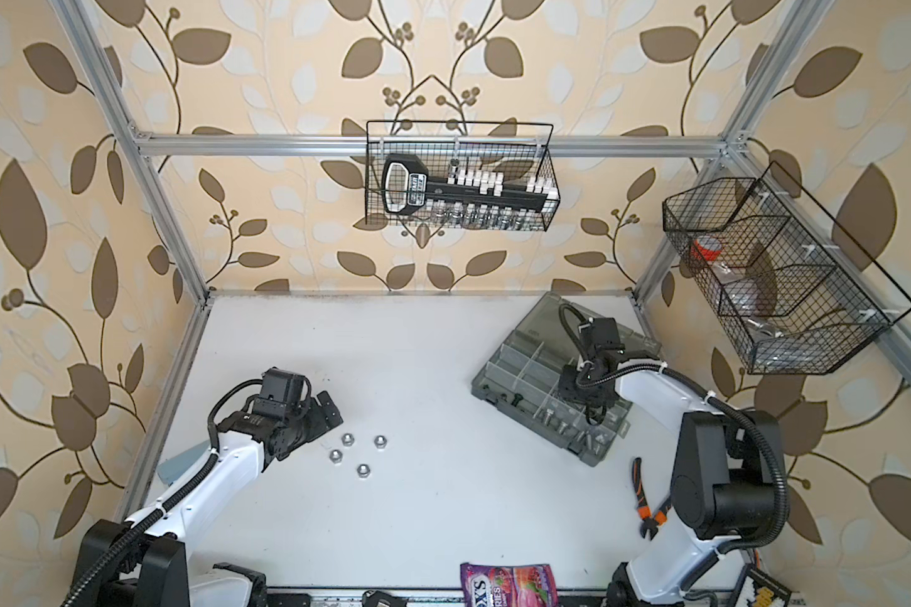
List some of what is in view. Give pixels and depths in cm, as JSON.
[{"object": "socket set on black rail", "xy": [461, 198], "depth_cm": 86.4}]
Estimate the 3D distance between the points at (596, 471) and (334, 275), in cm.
76.6
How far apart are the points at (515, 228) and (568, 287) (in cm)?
41.2
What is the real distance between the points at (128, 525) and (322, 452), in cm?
51.5
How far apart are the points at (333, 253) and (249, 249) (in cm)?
20.9
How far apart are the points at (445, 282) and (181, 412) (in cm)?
72.0
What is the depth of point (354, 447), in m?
0.955
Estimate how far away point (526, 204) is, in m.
0.862
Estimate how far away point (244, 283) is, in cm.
124.4
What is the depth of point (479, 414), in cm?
101.2
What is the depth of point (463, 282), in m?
1.242
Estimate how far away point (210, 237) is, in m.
1.131
